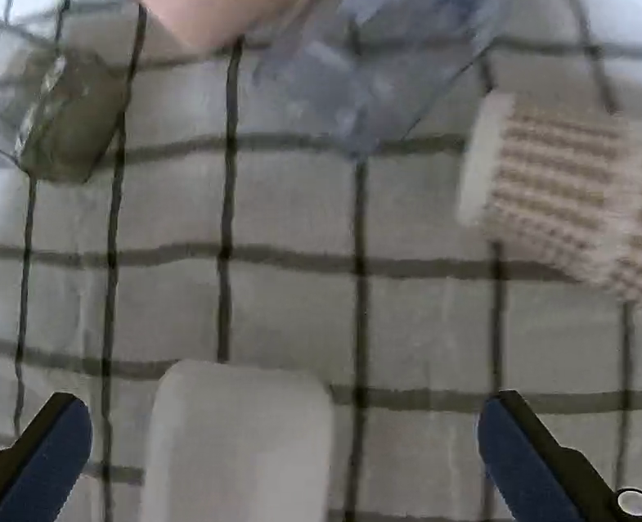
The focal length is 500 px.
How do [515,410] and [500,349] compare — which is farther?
[500,349]

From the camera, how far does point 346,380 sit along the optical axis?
199 millimetres

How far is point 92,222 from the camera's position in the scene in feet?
0.765

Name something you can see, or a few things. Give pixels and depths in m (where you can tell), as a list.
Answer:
- checked cloth (440,314): 0.195 m
- white cup (236,465)

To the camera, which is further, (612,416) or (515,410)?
(612,416)

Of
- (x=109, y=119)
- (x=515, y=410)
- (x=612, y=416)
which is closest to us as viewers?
(x=515, y=410)

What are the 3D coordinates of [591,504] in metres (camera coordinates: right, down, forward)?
(0.046, 0.040, 0.068)

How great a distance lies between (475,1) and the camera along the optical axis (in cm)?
15.5

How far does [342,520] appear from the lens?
0.190 m

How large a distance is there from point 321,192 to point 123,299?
10.5cm

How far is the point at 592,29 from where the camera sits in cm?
19.7

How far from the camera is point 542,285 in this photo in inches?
7.42

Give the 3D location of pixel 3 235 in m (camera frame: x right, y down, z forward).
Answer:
(-0.179, -0.014, 0.245)

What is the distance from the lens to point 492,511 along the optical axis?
179mm

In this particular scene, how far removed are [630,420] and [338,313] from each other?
0.133 m

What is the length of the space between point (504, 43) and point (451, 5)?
0.067m

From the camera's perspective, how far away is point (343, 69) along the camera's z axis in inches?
6.15

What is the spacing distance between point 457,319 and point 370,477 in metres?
0.073
